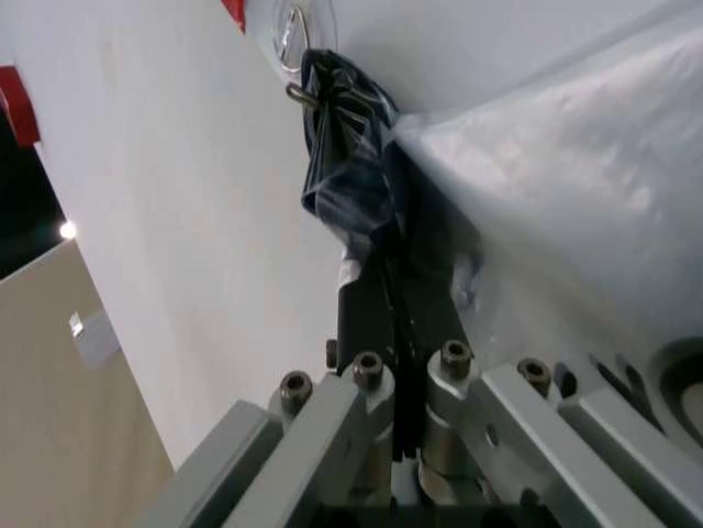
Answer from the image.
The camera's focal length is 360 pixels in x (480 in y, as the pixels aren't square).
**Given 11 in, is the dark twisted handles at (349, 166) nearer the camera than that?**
yes

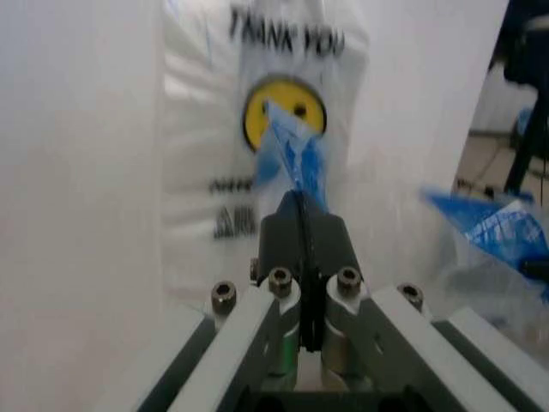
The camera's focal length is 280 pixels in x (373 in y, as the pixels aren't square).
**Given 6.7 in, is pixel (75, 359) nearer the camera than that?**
no

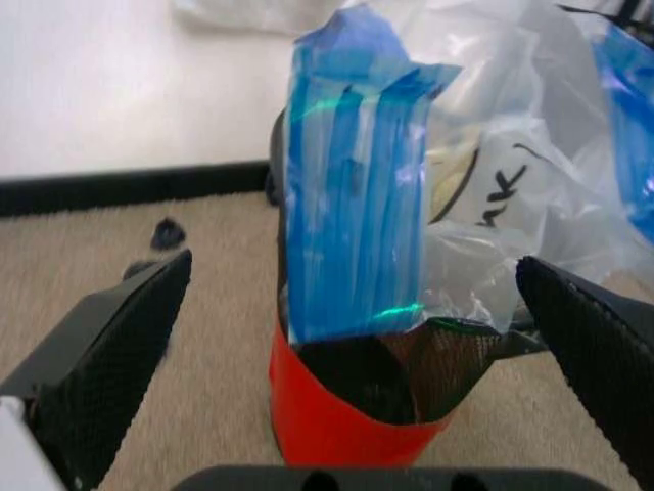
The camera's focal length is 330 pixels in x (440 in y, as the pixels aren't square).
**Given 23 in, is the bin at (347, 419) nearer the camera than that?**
yes

